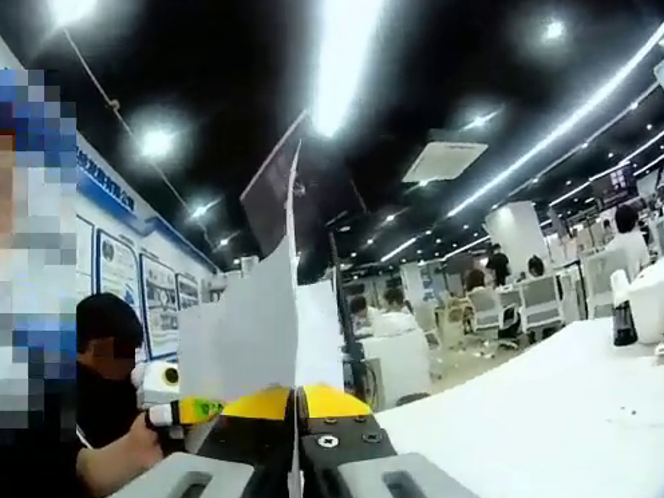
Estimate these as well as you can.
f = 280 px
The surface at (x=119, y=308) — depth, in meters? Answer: That's 0.629 meters.
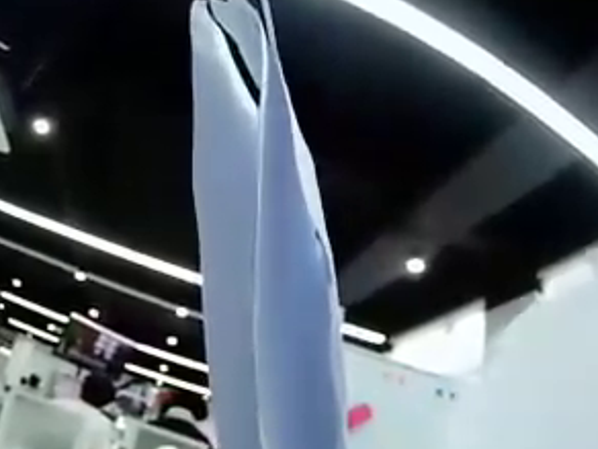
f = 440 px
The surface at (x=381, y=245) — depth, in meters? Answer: That's 3.535 meters.
